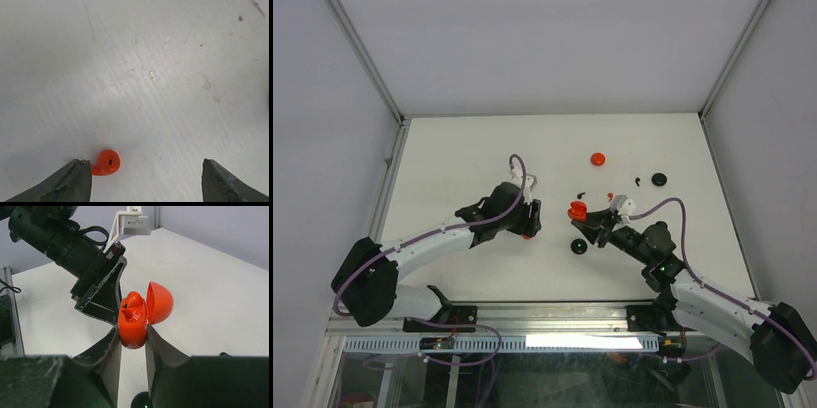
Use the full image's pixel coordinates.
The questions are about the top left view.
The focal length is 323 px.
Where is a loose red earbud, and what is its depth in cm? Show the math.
Location: (105, 162)
Edges: (94, 162), (121, 162)
Apparent span = 121 - 94 = 27 px
Physical span ~ 1.7 cm
Distance = focal length * physical span / apparent span = 323 * 1.7 / 27 = 20.3 cm
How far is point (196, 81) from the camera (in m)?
0.228
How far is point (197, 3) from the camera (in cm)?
22.2
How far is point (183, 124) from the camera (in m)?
0.229
